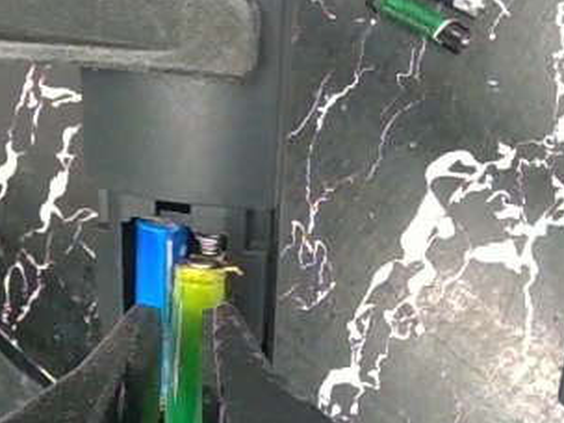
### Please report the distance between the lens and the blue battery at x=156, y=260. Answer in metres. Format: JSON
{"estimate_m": 0.152}

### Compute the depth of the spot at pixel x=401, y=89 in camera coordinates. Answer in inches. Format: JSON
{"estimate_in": 13.1}

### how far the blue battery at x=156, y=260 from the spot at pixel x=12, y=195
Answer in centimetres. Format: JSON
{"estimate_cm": 28.5}

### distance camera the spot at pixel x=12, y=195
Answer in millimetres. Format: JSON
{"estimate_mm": 412}

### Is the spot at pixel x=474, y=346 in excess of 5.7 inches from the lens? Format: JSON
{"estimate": true}

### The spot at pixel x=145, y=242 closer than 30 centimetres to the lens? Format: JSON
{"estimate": true}

